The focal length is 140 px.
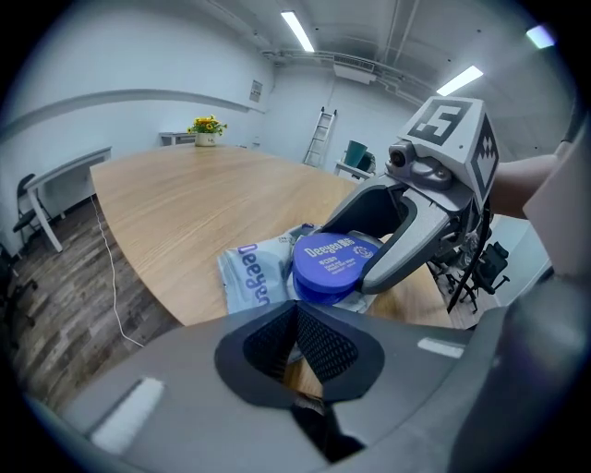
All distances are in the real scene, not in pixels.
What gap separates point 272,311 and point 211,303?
0.05 m

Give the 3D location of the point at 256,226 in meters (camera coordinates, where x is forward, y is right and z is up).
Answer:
(0.183, -0.052, 0.007)

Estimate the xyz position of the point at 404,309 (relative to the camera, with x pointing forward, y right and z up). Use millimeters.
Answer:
(126, 130, -91)

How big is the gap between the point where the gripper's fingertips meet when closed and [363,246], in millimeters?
83

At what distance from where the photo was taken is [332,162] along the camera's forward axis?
11.640ft

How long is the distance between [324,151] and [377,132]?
1498 mm

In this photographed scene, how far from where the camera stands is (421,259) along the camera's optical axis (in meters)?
0.08

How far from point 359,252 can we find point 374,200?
7.1 cm

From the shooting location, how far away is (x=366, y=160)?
151.8 centimetres

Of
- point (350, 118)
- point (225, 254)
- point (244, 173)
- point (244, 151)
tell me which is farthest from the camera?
point (350, 118)

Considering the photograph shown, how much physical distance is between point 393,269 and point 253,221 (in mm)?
173

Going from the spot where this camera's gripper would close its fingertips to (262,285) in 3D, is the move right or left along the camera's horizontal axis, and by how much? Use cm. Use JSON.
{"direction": "left", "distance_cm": 3.2}

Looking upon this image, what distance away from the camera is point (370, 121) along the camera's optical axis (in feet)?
9.02

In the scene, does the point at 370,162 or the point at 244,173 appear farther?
the point at 370,162

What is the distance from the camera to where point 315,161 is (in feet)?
11.90

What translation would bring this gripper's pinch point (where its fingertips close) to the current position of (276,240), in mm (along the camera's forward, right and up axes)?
(19, -25, 46)

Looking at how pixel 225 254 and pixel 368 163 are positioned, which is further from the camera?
pixel 368 163

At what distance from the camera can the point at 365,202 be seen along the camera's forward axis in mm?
157

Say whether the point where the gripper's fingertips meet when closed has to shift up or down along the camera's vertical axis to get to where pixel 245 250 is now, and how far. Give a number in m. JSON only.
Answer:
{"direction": "up", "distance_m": 0.038}

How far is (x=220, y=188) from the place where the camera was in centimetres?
24.9

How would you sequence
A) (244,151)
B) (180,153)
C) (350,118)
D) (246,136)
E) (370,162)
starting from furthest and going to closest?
(246,136) → (350,118) → (370,162) → (244,151) → (180,153)

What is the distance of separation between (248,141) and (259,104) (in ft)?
3.71

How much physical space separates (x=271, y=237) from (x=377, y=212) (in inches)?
5.46

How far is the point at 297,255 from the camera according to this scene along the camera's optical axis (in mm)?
119

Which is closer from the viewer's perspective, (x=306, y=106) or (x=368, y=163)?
(x=368, y=163)

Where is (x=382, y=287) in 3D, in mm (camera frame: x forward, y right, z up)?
(85, 62, -39)

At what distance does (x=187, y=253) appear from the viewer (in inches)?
4.74
